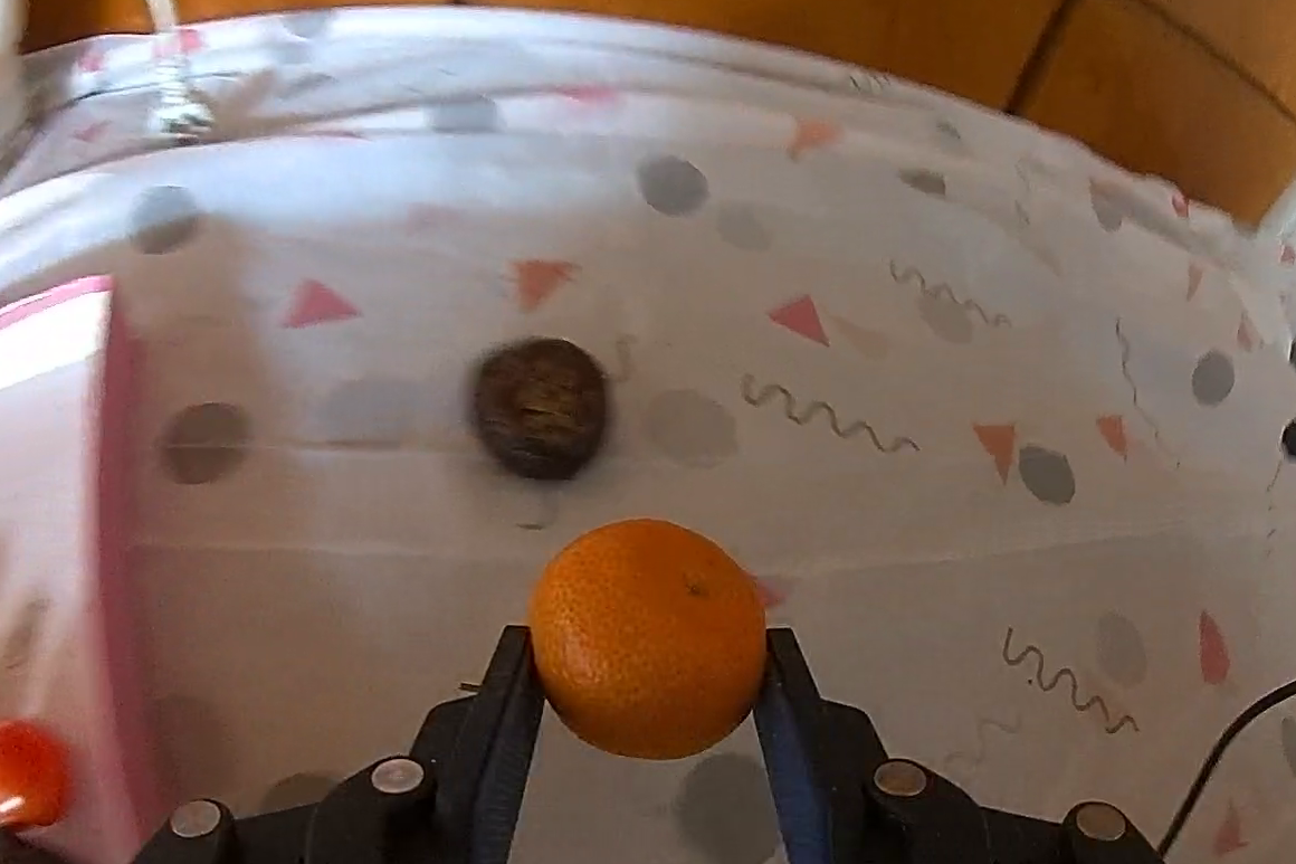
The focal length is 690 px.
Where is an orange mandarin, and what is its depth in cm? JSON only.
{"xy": [648, 637], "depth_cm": 9.9}
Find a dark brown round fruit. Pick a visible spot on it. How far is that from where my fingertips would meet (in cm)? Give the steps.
Where the fingertips would meet: pixel (644, 643), depth ~ 13.1 cm
Dark brown round fruit: pixel (545, 410), depth ~ 18.9 cm
Ahead = object depth - fingertip depth = 18.9 - 13.1 = 5.8 cm
Right of the fingertips ~ -2.7 cm
Down from the fingertips ~ -5.0 cm
Total distance = sqrt(ahead**2 + right**2 + down**2) = sqrt(5.8**2 + (-2.7)**2 + (-5.0)**2) = 8.1 cm
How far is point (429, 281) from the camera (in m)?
0.235
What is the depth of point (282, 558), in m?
0.168
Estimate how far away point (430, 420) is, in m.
0.204
